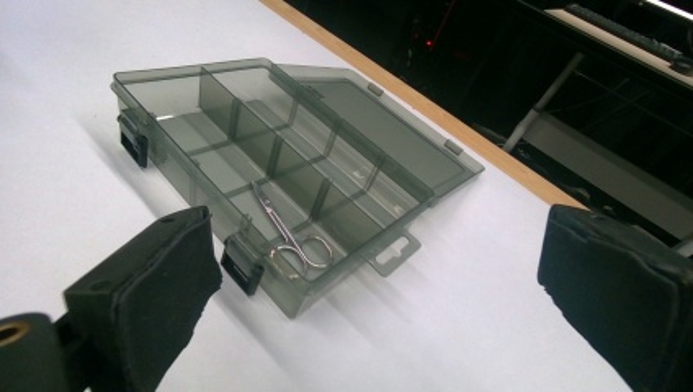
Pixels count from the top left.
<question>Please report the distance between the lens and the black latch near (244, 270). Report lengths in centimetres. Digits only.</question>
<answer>18.6</answer>
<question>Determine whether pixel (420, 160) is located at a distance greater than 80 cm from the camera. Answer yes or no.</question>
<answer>no</answer>
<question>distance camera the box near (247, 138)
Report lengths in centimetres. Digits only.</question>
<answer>26.8</answer>
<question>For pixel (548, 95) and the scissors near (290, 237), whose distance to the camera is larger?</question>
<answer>pixel (548, 95)</answer>
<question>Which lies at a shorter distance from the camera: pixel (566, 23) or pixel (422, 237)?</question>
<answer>pixel (422, 237)</answer>
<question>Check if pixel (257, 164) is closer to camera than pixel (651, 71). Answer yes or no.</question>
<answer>yes</answer>
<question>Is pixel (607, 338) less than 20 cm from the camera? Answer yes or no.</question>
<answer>yes</answer>
